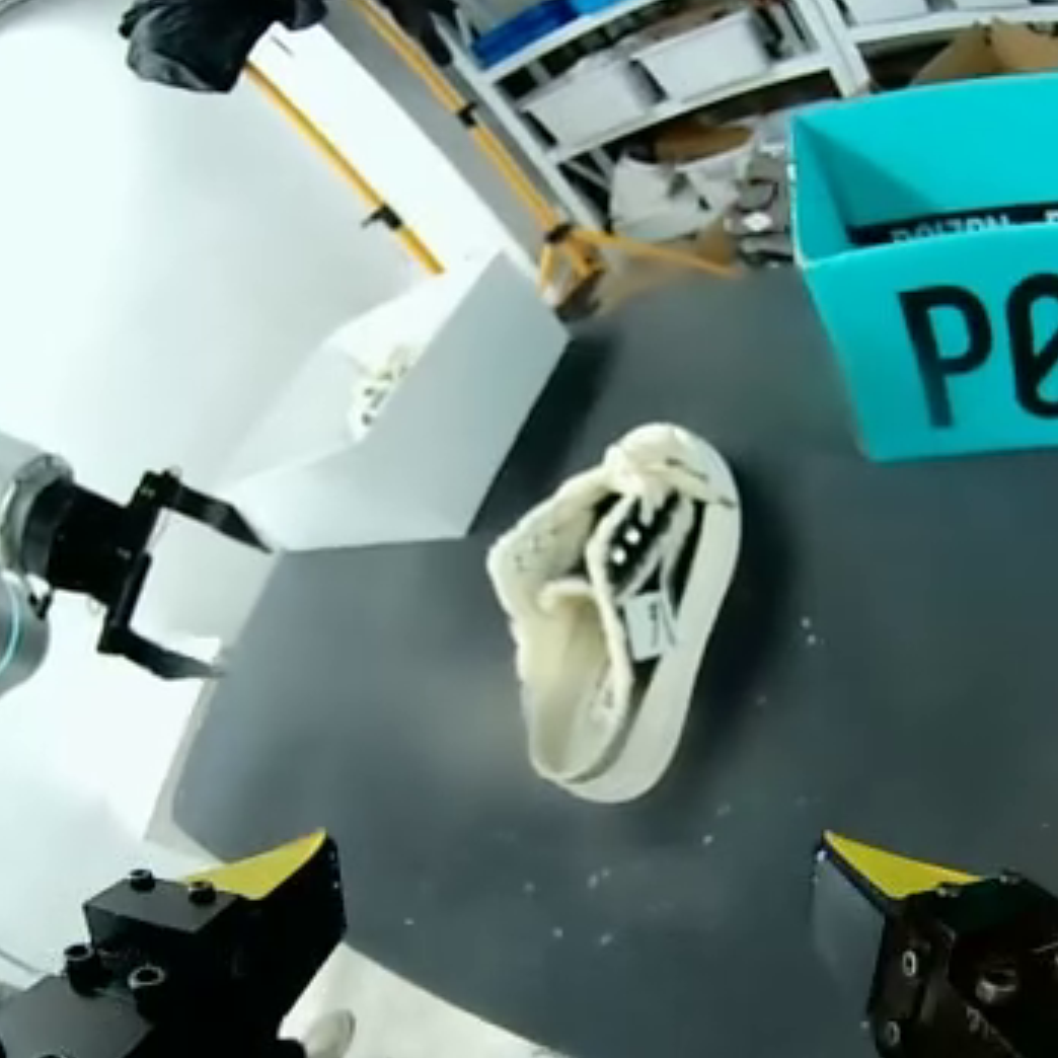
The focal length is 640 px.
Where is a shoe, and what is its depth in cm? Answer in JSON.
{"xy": [615, 603], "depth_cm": 33.8}
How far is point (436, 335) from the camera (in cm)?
54.8
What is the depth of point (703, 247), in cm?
197.1
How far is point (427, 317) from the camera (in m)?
0.72
